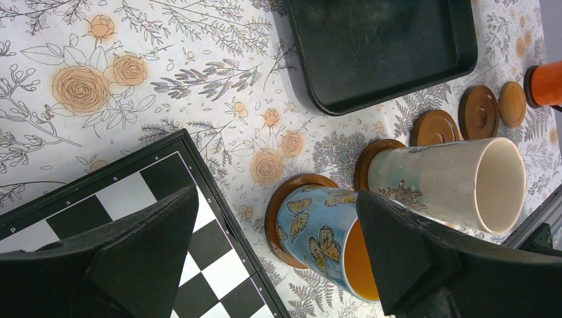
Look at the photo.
> Given 30 inches, is the point at (303, 105) nearer the camera than that? Return a boolean.
True
> Find the depth of the point at (236, 177). Measure in inches. Roughly is fine. Use a full sentence.
In this image, the depth of the point at (236, 177) is roughly 12 inches.
> What is the depth value of the point at (87, 125)? Measure in inches. Roughly is fine. Use a full sentence.
Measured from the camera, the point at (87, 125) is 9 inches away.
> What is the distance between the camera and the point at (209, 196)? Measure in inches. Roughly is fine. Tell me briefly.
The camera depth at the point at (209, 196) is 10 inches.
